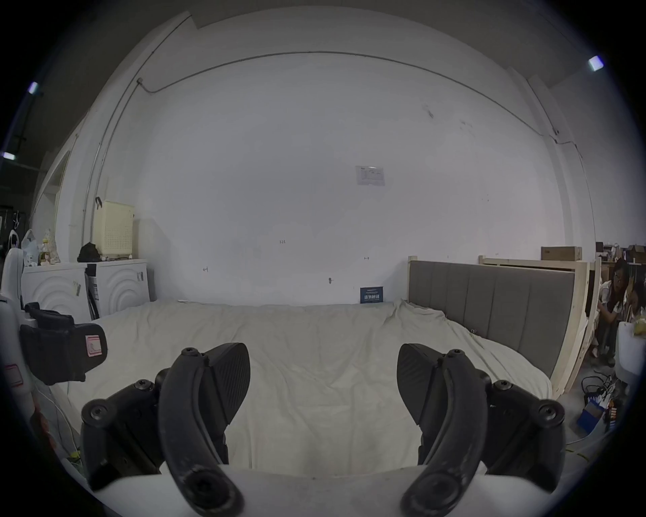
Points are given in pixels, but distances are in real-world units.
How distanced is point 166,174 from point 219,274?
45.37 inches

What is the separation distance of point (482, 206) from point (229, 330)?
7.476 ft

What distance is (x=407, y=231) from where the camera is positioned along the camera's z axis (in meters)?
1.382

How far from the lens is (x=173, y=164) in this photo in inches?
50.84

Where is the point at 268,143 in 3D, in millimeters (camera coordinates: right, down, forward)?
(-439, -924, 1323)

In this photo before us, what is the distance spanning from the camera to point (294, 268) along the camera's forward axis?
1.355 meters

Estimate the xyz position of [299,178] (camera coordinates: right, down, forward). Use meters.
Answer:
(-0.174, -0.599, 1.344)

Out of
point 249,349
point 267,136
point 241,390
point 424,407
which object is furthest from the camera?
point 267,136

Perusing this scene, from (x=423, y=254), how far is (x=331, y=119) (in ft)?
4.444

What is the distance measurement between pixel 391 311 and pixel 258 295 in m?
0.927

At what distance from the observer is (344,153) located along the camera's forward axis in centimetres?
135.1

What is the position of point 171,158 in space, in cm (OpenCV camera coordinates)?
(-146.2, -96.6, 128.7)

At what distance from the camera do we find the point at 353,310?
3.800 ft

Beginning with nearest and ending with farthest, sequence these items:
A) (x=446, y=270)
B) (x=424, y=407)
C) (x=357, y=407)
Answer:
(x=424, y=407) → (x=357, y=407) → (x=446, y=270)

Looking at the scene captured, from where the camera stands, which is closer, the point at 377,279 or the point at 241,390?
the point at 241,390

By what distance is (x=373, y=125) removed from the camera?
1352mm

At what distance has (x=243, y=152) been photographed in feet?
4.323

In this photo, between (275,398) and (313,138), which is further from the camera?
(313,138)

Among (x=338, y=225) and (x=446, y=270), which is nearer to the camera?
(x=446, y=270)

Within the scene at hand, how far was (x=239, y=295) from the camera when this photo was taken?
1340 millimetres

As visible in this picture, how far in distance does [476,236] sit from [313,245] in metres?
1.522

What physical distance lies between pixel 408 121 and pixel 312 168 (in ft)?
3.469

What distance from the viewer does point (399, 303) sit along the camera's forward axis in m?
1.112
